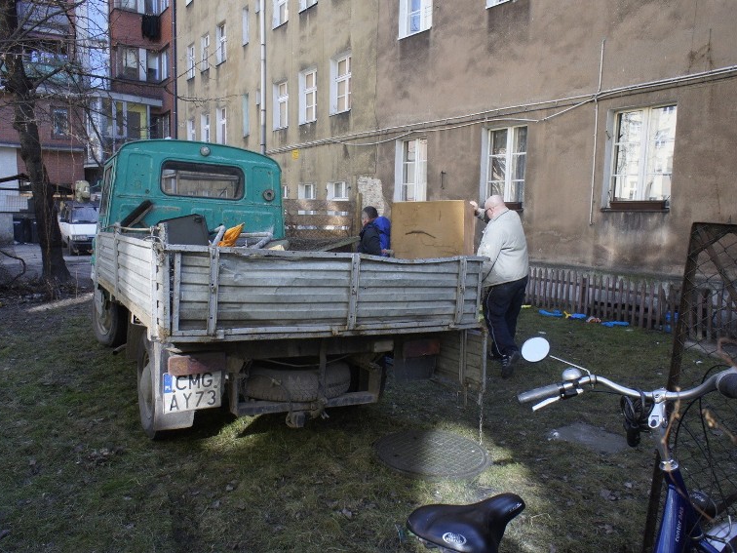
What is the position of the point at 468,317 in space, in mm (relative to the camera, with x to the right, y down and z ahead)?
(710, 291, 4240)

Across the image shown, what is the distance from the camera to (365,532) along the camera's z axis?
329 cm

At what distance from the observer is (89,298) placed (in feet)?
37.2

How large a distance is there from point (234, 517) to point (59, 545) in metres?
0.90

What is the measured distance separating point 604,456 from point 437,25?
1054 centimetres

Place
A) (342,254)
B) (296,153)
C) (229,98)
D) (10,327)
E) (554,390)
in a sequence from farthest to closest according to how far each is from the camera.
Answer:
(229,98)
(296,153)
(10,327)
(342,254)
(554,390)

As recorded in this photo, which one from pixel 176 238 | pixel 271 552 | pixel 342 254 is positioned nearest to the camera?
pixel 271 552

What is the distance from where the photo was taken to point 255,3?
1997 centimetres

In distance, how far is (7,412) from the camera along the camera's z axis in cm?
502

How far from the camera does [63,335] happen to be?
809cm

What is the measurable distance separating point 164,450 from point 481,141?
30.1 feet

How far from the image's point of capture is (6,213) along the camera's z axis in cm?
2465

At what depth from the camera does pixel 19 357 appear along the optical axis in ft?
22.6

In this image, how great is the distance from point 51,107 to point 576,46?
10.6 meters

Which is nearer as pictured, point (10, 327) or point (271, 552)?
point (271, 552)

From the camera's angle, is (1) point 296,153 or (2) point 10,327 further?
(1) point 296,153

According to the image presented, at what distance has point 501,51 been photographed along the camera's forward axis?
1116 centimetres

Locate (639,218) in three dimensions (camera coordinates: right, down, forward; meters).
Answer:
(4.12, -0.88, 9.13)

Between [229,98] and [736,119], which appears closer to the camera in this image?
[736,119]

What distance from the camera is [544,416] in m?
5.17

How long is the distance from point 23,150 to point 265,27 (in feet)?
34.3

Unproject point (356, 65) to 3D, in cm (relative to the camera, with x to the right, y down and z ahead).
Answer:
(-32, -545, 1537)

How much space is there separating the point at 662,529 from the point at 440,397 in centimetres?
348
